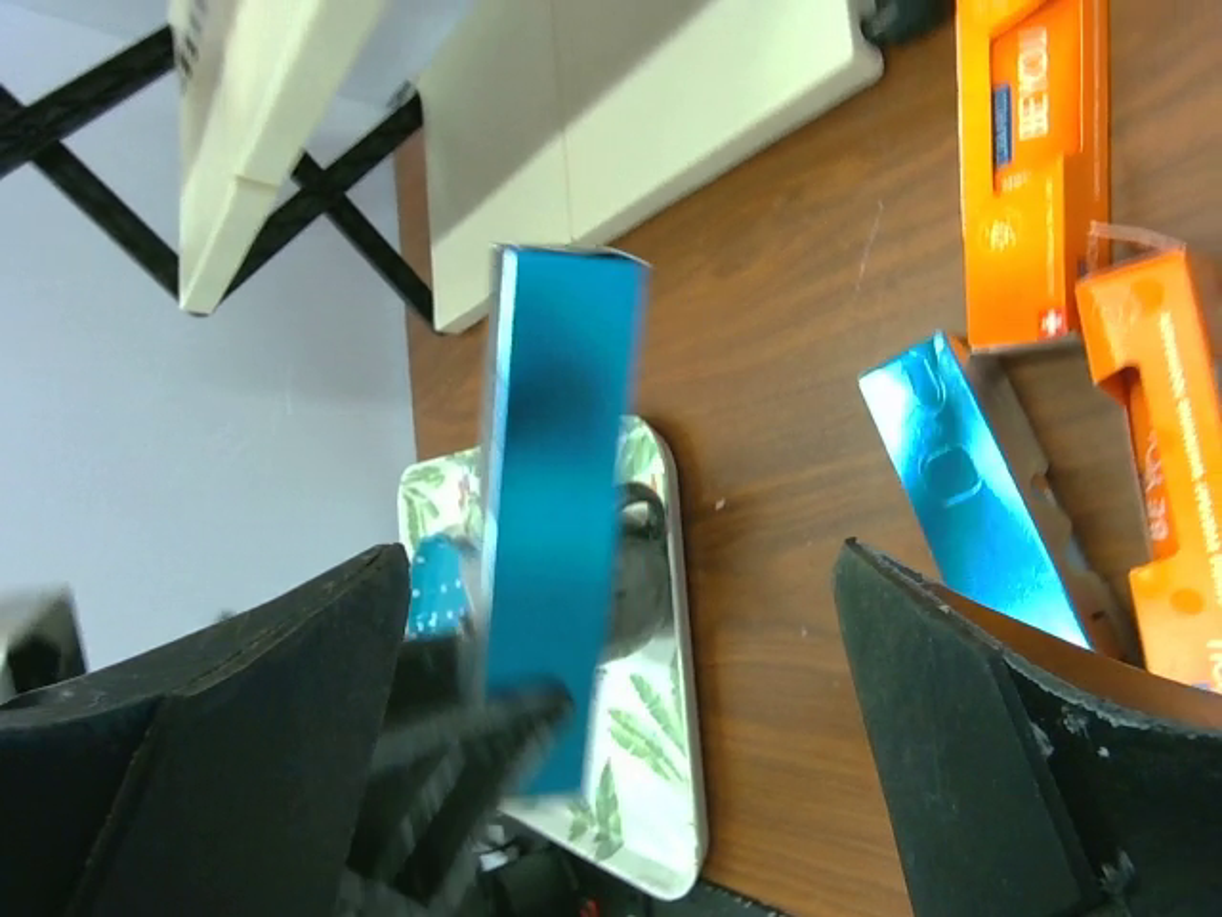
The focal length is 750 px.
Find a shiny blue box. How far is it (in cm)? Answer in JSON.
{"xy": [957, 434], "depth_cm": 27.1}
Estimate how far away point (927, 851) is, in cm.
10.5
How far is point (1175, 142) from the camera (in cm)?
25.5
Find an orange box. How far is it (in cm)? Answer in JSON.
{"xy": [1033, 56], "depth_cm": 26.8}
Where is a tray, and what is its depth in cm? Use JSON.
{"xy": [642, 831], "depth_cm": 50.2}
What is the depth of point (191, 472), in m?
0.709
